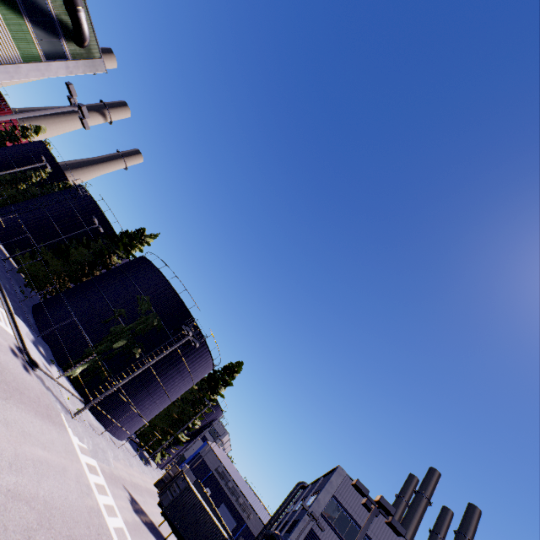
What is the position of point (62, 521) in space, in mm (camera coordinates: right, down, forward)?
(-8726, 10532, 11328)

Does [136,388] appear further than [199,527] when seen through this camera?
Yes

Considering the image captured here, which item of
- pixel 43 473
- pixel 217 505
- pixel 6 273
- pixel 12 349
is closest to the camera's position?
pixel 43 473

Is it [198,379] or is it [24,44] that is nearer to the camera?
[24,44]

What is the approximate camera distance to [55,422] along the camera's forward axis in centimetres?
1673

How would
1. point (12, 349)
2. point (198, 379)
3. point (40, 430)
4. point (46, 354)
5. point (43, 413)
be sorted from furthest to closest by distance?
point (198, 379) > point (46, 354) > point (12, 349) > point (43, 413) > point (40, 430)

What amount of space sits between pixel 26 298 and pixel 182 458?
205 feet

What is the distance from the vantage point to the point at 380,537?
78.9 ft

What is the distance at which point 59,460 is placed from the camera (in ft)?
46.9

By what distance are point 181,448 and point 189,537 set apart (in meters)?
24.4

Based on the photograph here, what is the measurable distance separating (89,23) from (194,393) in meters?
41.5

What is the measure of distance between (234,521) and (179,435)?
3807 centimetres

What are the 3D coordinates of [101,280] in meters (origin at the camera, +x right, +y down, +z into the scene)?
(-19.15, 1.20, 30.72)

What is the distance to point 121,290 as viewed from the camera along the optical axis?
29297 mm

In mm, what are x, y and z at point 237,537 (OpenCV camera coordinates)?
(-6831, 56160, 56781)

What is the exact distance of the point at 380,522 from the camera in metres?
24.7

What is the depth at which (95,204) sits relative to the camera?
4066 centimetres

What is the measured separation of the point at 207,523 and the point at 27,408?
18.9m

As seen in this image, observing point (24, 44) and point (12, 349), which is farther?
point (24, 44)

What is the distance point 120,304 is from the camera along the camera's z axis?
92.8 feet

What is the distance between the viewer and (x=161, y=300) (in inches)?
1165

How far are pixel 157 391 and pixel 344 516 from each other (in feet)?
71.5

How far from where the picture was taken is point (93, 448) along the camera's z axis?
19844 mm
